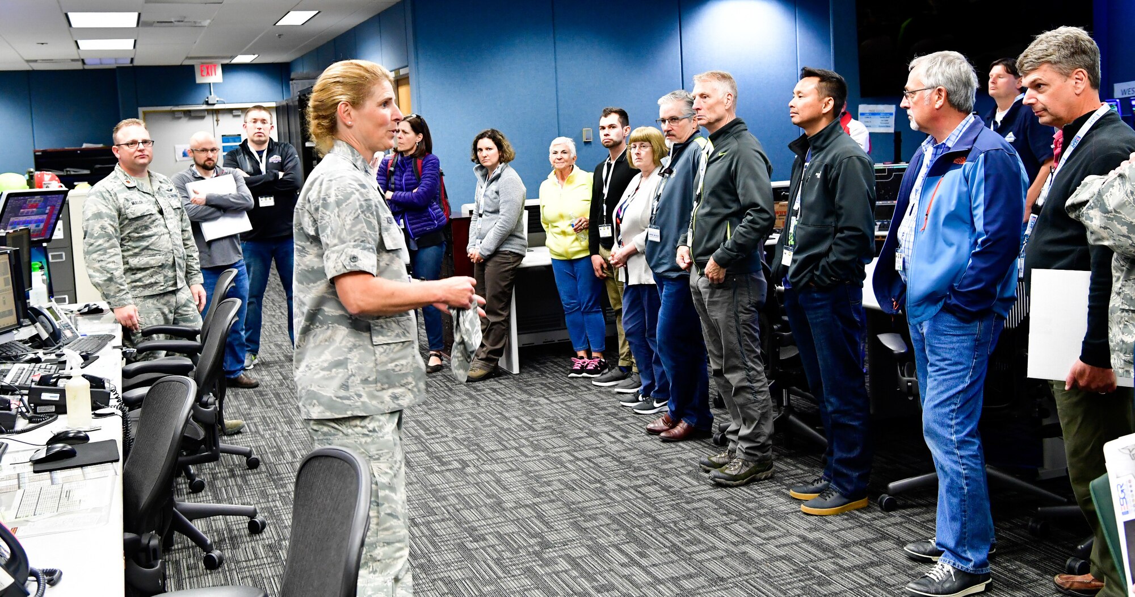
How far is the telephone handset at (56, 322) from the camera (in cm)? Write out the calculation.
Edge pixels: (41, 304), (64, 345)
Actual size ≈ 18.0 cm
Size in the image = sqrt((64 - 41)^2 + (345 - 304)^2) = 47 px
Focal length ≈ 930 px
Distance = focal length * actual size / size in the image = 930 * 18.0 / 47 = 356.2 cm
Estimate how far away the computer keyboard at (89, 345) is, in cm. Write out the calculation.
Edge pixels: (64, 348), (114, 336)
Actual size ≈ 20.0 cm
Size in the image = sqrt((114 - 64)^2 + (348 - 336)^2) = 51 px
Distance = focal length * actual size / size in the image = 930 * 20.0 / 51 = 364.7 cm
